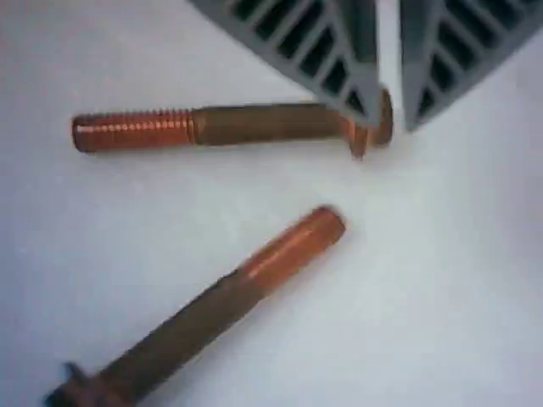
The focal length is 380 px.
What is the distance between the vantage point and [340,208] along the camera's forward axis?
0.206 m

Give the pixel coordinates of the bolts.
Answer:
(230, 126)
